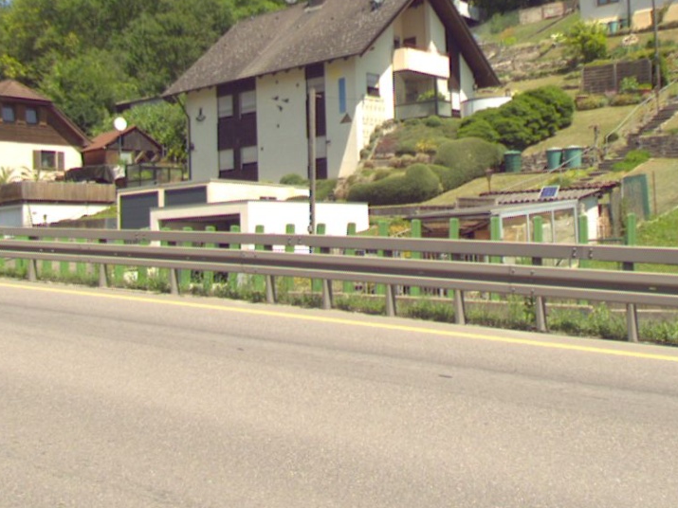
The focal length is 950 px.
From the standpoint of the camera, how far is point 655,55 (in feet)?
158

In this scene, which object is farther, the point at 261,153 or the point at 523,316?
the point at 261,153

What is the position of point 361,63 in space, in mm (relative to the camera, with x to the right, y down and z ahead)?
(1031, -8621, 43668)

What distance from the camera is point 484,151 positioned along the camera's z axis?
135ft

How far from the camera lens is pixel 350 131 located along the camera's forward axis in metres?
43.5

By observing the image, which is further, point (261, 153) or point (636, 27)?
point (636, 27)

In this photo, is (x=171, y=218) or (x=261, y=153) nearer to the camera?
(x=171, y=218)

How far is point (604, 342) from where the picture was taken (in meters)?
9.47

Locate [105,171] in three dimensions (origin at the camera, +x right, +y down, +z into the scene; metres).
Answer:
(-13.07, -4.50, 52.38)

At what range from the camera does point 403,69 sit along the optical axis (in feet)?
147

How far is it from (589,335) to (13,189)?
43327mm

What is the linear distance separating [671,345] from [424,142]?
33.1 m

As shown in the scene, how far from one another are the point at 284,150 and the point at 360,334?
121ft

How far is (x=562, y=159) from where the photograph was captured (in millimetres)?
40867

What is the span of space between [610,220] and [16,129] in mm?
42894

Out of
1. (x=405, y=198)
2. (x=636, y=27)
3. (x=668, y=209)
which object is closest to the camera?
(x=668, y=209)

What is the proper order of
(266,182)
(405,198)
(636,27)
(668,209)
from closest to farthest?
(668,209), (405,198), (266,182), (636,27)

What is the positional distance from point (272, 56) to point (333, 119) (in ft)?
20.0

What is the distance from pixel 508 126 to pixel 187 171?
18104 millimetres

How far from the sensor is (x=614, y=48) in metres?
57.8

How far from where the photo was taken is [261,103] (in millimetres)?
47350

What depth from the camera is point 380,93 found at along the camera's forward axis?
44.6 metres

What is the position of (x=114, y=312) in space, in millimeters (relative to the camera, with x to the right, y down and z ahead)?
(-2877, 716, 12091)
